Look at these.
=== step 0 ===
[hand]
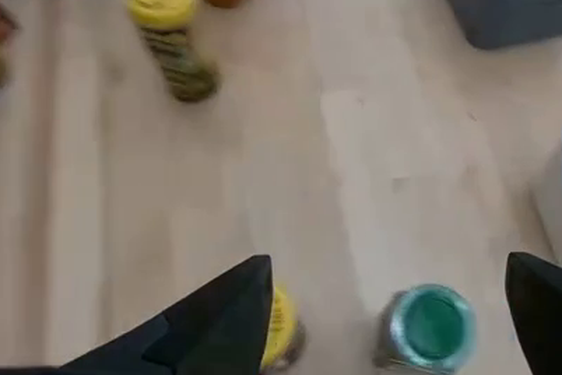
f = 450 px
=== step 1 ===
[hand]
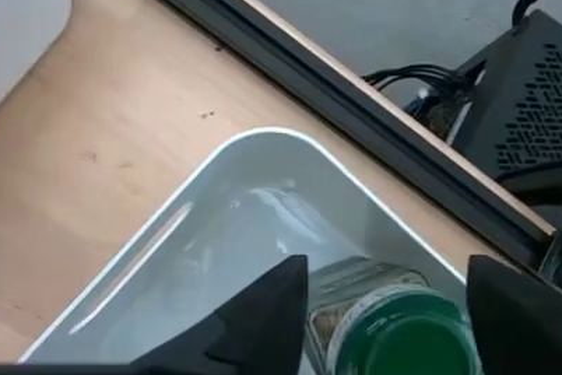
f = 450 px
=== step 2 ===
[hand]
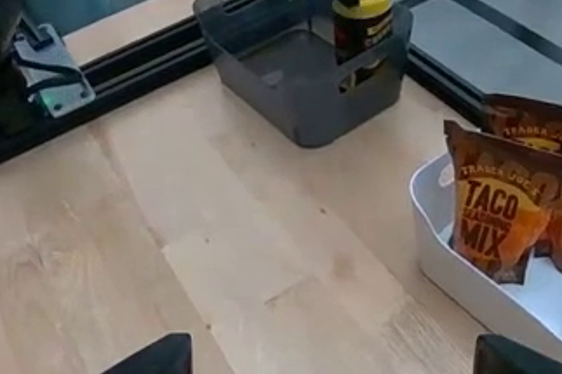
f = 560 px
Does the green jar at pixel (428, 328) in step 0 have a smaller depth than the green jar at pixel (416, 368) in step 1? No.
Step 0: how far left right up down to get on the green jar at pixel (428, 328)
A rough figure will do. Right 1 inch and down 4 inches.
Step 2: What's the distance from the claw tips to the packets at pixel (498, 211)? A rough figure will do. Approximately 11 inches.
